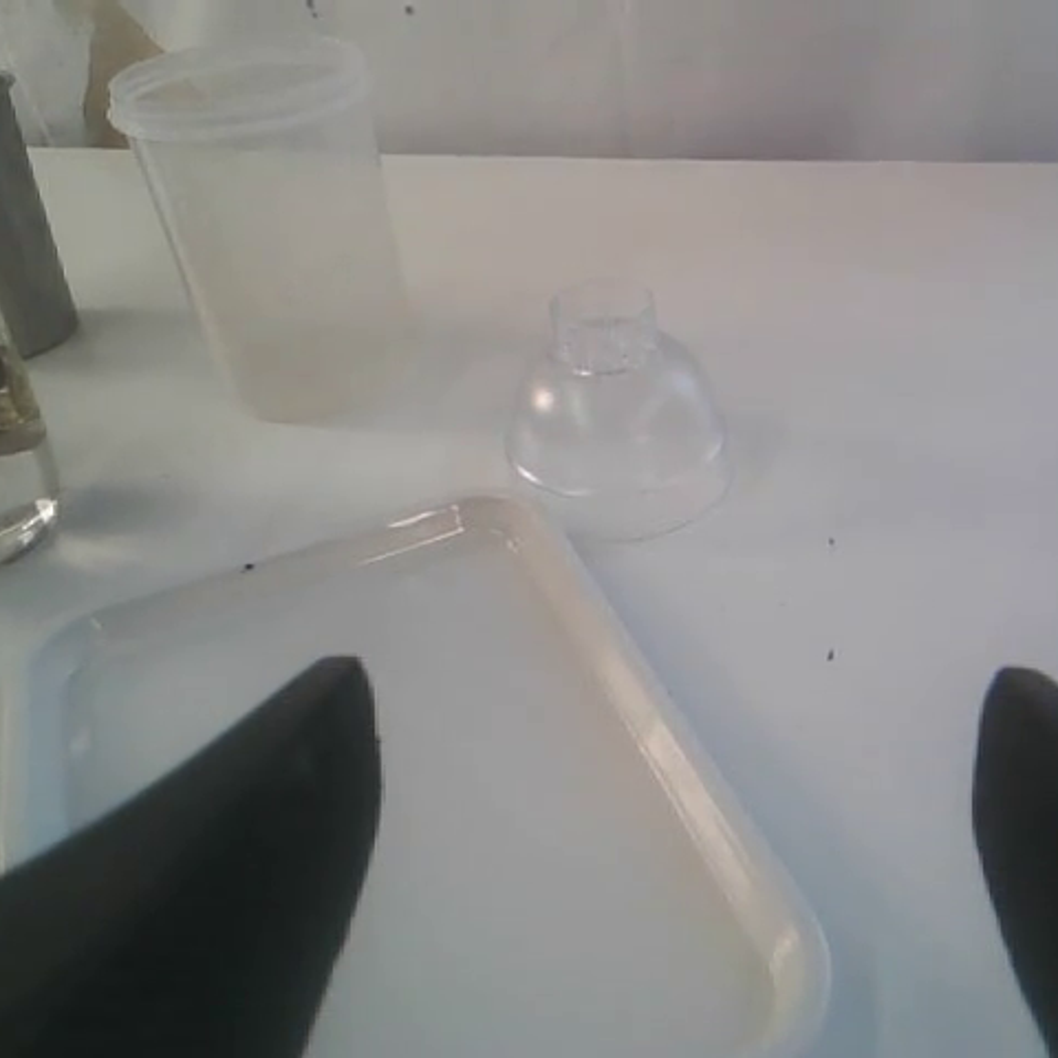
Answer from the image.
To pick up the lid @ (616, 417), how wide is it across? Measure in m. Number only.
0.087
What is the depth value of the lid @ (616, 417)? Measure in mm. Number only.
399
